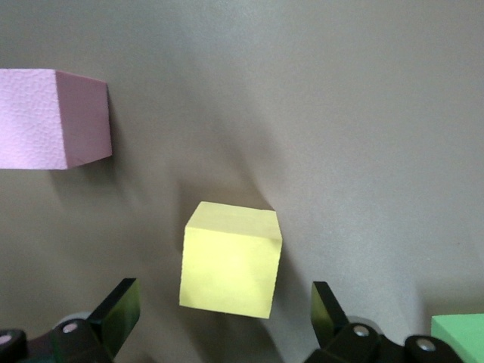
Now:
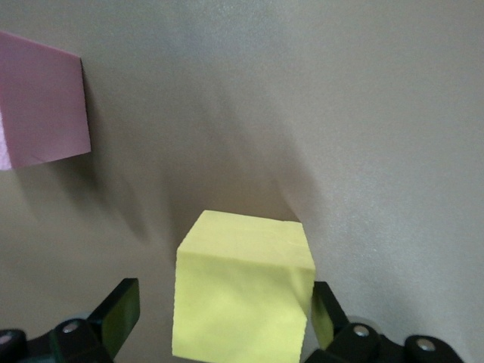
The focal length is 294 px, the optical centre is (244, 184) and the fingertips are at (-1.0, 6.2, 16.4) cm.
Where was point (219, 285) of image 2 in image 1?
[215, 251]
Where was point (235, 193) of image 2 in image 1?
[225, 189]
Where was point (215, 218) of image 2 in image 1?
[210, 207]
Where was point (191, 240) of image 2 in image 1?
[194, 221]
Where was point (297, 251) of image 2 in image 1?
[270, 229]
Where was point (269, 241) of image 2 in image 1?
[250, 223]
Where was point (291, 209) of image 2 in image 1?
[267, 201]
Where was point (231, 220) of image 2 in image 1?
[222, 208]
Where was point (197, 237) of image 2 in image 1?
[197, 219]
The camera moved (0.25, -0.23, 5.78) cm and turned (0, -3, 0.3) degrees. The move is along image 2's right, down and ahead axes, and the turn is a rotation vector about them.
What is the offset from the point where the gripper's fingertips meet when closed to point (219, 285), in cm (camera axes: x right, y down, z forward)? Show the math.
Same point in image 1: (215, 251)
Lens distortion: small
Corrected for the turn = (215, 251) rotated by (0, 3, -0.3) degrees = (231, 251)
Disparity in y = 251 − 285 = -34 px
Pixels from centre = 251 − 184 = 67 px
Depth = (focal length × move down − pixels from centre × move ahead) / disparity = (294 × (-0.23) − 67 × 5.78) / (-34) = (-67.62 − 387.26) / (-34) = -454.88 / (-34) = 13.4 cm
Right of the camera = (x − centre x) × depth / focal length = (219 − 244) × 13.4 / 294 = -1.1 cm
Down from the camera = (y − centre y) × depth / focal length = (285 − 184) × 13.4 / 294 = 4.6 cm
From the fingertips = (right, down, depth) − fingertips = (-1.1, 4.6, 13.4) − (-1.0, 6.2, 16.4) = (-0.1, -1.6, -3.0) cm
Between the fingers? no
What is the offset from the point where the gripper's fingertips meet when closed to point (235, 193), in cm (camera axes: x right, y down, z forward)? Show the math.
Same point in image 1: (225, 189)
Lens distortion: small
Corrected for the turn = (225, 189) rotated by (0, 3, -0.3) degrees = (240, 189)
Disparity in x = 240 − 235 = 5 px, too small to triangulate
Depth ≈ 18.8 cm
Right of the camera = (x − centre x) × depth / focal length = (235 − 244) × 18.8 / 294 = -0.6 cm
Down from the camera = (y − centre y) × depth / focal length = (193 − 184) × 18.8 / 294 = 0.6 cm
From the fingertips = (right, down, depth) − fingertips = (-0.6, 0.6, 18.8) − (-1.0, 6.2, 16.4) = (0.4, -5.6, 2.4) cm
Between the fingers? no
